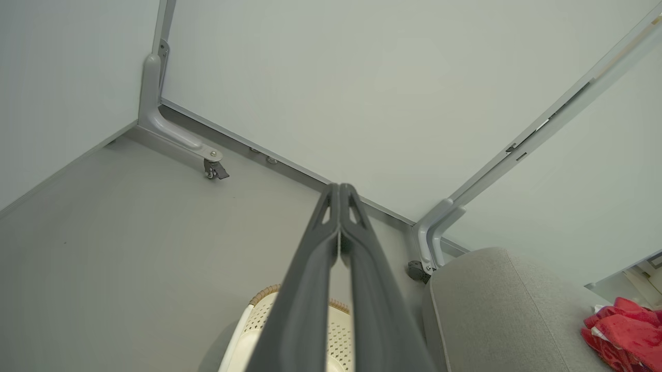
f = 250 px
How far is the spot at pixel [520, 222] located from the spot at pixel [514, 208]? Report lengths in inches. Format: JSON -> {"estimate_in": 3.3}
Does the gap between the lens and the spot at pixel [514, 208] exceed 20 in? Format: JSON -> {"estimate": true}
From where this photo was taken, how far away is the spot at pixel [257, 17]? Report lengths in inches. Format: JSON -> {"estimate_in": 22.5}
As seen in the photo, which lies farther from the camera: the spot at pixel [520, 222] or the spot at pixel [99, 255]? Format: JSON -> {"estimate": "spot at pixel [520, 222]"}
In this picture, how far from the camera is the spot at pixel [456, 48]? Report lengths in inches. Format: JSON -> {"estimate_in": 23.6}
Estimate the distance between the camera and the spot at pixel [557, 186]. Report lengths in inches. Format: JSON -> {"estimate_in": 32.4}
Estimate depth: the spot at pixel [408, 287]. Report lengths in inches. Format: JSON -> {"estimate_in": 31.7}
